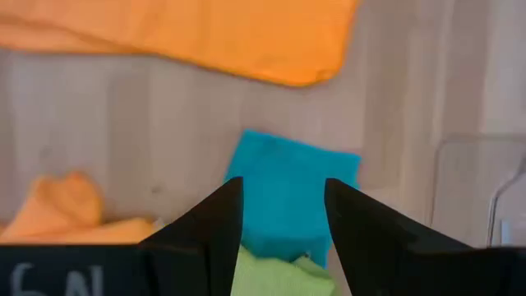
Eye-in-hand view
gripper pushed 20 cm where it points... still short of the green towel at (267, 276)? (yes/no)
no
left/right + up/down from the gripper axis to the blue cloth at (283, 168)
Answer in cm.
Shift 1.2 cm right and 6.6 cm down.
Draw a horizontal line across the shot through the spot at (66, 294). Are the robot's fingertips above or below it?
The robot's fingertips appear above the spot at (66, 294) in the shot.
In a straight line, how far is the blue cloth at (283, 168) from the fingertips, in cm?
The blue cloth at (283, 168) is 18.0 cm away.
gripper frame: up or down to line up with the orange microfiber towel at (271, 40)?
Move the gripper up.
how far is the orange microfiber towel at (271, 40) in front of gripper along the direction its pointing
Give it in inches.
Around 8.3 in to go.
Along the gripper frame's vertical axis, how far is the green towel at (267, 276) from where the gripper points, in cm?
The gripper should go 14.4 cm down.
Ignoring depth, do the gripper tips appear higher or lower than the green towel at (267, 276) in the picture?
The gripper tips are higher in the picture.
